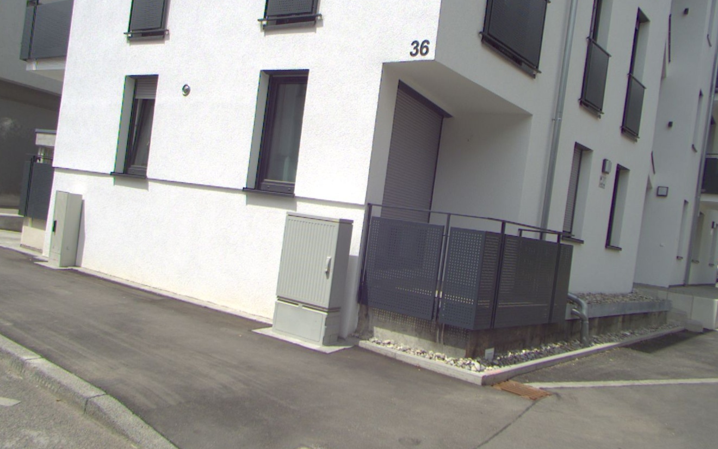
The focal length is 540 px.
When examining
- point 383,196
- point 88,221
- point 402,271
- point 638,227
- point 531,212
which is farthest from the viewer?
point 638,227

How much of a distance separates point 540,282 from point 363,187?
2.47m

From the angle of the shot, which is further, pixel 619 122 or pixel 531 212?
pixel 619 122

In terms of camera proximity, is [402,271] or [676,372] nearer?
[402,271]

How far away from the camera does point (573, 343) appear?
25.2ft

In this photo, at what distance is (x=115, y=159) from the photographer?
8644 millimetres

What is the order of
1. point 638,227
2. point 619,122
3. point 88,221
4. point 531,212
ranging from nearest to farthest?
point 531,212 < point 88,221 < point 619,122 < point 638,227

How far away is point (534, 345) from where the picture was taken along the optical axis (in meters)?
6.93

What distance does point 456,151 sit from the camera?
8.48 m

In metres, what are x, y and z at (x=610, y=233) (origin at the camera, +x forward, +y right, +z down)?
(11.08, 5.11, 0.17)

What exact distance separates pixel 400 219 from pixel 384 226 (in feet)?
4.83

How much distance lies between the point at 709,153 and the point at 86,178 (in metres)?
18.8

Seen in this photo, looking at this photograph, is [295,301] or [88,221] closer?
[295,301]

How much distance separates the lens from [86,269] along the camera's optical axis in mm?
8860

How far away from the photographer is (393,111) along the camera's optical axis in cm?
662

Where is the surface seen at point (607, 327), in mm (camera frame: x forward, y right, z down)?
(8916, 4064, 1616)

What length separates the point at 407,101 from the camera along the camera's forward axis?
7.30 meters

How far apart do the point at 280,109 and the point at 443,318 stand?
3682mm

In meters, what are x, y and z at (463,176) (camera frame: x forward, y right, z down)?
(8.39, 1.62, -0.72)

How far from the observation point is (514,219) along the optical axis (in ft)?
25.9

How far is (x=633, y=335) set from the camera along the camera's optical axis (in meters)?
9.45

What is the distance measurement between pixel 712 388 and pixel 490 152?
404cm

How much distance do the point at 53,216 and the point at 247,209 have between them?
4.53m
